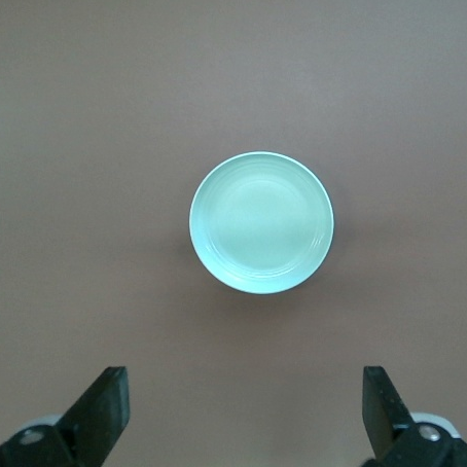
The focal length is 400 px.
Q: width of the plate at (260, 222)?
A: ~19.7 cm
